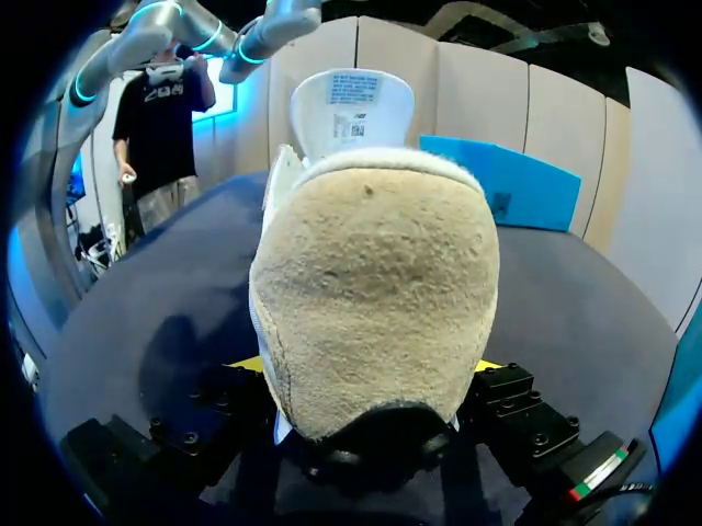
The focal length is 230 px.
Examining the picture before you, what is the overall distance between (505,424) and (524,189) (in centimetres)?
42.4

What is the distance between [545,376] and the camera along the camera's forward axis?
0.384 ft

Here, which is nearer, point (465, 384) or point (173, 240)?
point (465, 384)

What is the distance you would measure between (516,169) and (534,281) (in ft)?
0.703

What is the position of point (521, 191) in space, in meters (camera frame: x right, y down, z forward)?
(0.282, -0.143, 0.333)

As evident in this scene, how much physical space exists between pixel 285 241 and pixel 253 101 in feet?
6.888

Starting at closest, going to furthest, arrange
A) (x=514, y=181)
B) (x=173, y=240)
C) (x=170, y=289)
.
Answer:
1. (x=170, y=289)
2. (x=173, y=240)
3. (x=514, y=181)

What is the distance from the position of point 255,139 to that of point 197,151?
1.753ft

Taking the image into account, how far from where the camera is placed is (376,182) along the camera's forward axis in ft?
0.156

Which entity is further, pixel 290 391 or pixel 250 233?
pixel 250 233

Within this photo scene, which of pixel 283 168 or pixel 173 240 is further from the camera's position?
pixel 173 240

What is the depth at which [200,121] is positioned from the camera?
1237 mm

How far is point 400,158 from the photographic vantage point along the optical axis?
0.049 m

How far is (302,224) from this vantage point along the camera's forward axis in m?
0.050

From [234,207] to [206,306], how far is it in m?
0.303

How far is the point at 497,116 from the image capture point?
1.359 m

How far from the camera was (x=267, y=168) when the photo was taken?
169.7 cm

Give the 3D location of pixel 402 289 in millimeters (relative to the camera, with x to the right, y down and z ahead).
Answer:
(8, 4, 51)

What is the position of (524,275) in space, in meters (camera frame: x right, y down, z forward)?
(0.190, 0.007, 0.230)

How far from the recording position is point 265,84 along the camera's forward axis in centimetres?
129.7

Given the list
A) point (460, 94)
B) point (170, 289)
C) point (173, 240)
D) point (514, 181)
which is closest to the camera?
point (170, 289)

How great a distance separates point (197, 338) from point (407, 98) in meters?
0.229

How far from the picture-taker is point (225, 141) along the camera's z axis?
1.458 metres
